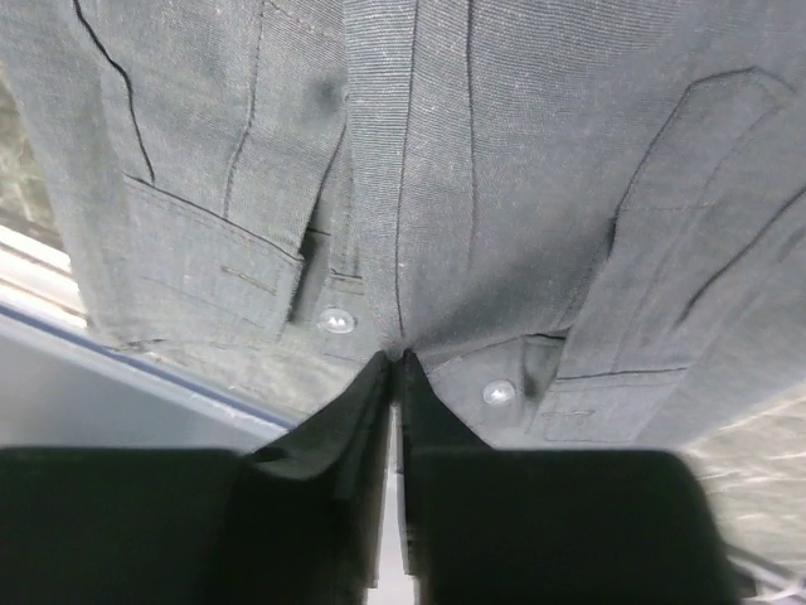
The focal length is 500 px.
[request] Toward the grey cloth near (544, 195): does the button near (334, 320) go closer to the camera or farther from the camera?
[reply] Closer.
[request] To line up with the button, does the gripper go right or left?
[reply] Left.
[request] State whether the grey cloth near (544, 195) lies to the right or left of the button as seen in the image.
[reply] Right.
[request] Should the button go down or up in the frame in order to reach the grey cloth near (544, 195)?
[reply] Up.
